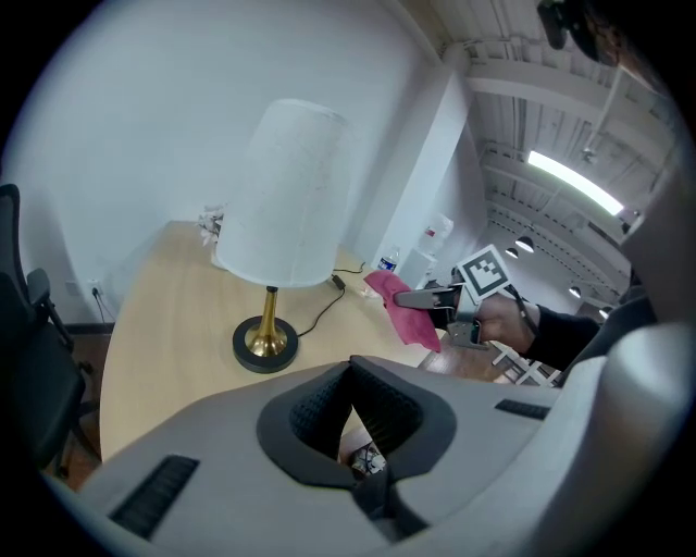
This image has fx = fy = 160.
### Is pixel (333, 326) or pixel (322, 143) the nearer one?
Pixel (322, 143).

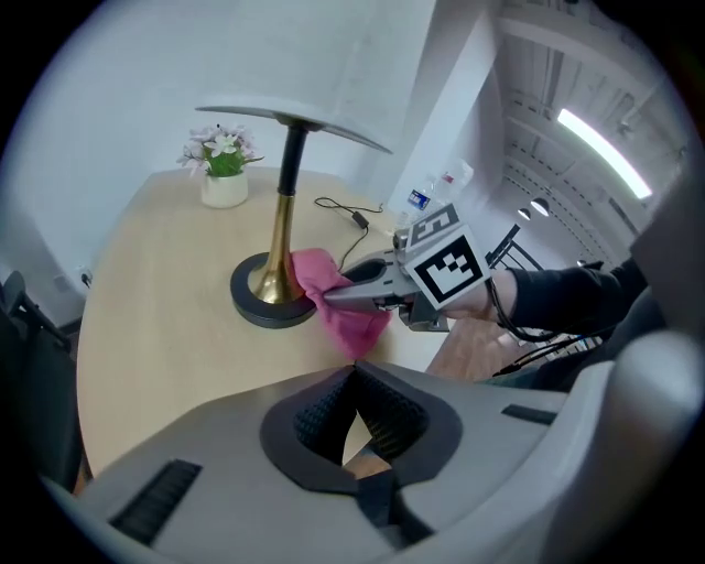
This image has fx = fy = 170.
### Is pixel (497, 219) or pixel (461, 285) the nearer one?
Pixel (461, 285).

